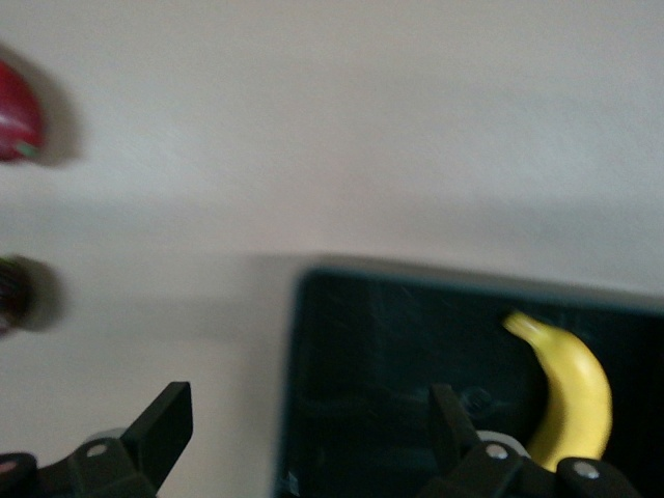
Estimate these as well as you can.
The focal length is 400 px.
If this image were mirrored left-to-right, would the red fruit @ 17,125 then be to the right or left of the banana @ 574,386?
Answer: Right
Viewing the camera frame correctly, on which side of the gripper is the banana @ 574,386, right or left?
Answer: Right
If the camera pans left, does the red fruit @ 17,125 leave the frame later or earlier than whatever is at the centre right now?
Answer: Later
